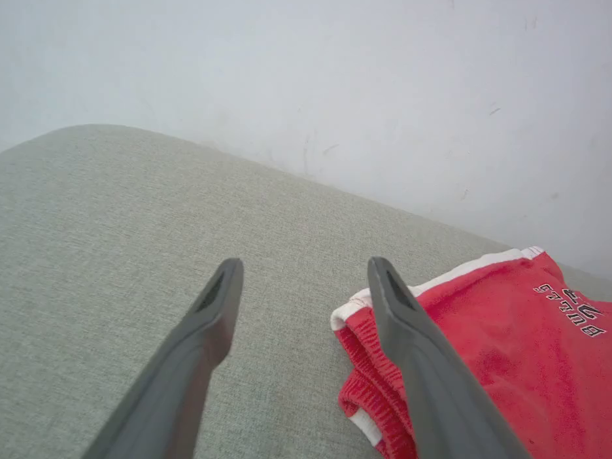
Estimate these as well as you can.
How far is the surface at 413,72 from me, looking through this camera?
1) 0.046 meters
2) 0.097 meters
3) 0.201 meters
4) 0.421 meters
4
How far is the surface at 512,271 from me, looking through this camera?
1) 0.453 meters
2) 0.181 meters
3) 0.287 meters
3
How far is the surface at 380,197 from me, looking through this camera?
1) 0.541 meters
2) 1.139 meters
1
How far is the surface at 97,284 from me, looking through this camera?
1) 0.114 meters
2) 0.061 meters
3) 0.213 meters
3
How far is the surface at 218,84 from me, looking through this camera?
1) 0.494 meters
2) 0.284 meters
1
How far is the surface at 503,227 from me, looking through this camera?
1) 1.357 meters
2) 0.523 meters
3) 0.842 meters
2
